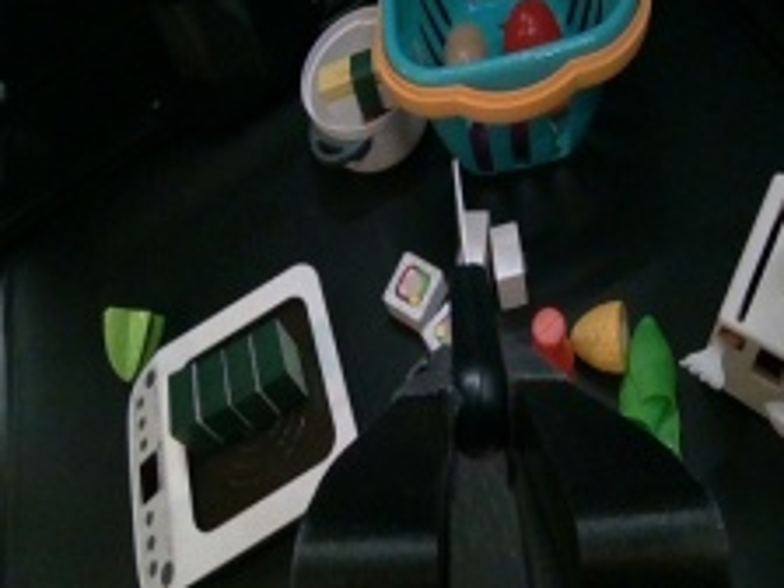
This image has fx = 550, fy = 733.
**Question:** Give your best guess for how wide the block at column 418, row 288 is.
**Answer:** About 3.9 cm

